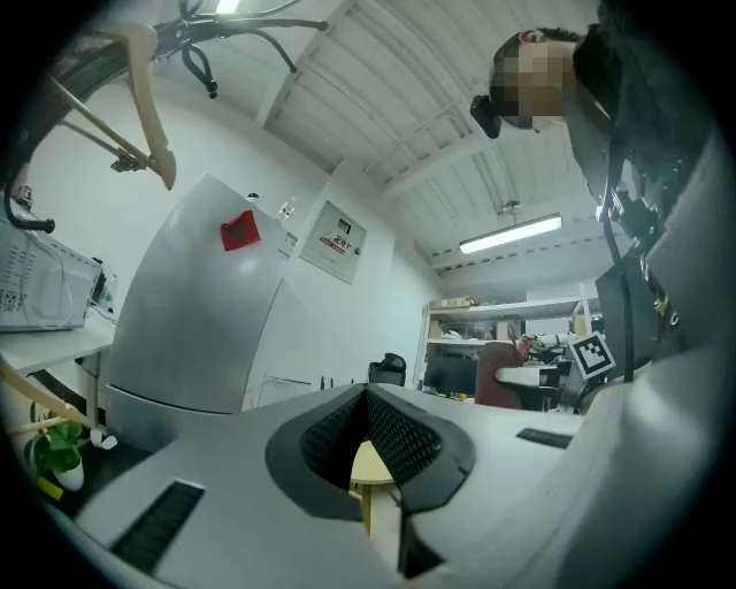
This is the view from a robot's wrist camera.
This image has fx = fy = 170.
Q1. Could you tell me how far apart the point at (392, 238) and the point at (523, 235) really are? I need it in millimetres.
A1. 1442

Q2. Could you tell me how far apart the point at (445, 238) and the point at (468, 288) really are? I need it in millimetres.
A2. 1033

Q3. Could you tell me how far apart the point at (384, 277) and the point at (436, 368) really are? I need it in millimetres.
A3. 1191

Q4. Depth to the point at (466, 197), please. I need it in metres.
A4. 1.701

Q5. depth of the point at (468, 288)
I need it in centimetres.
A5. 282.7

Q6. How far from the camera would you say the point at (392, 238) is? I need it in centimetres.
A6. 184.4

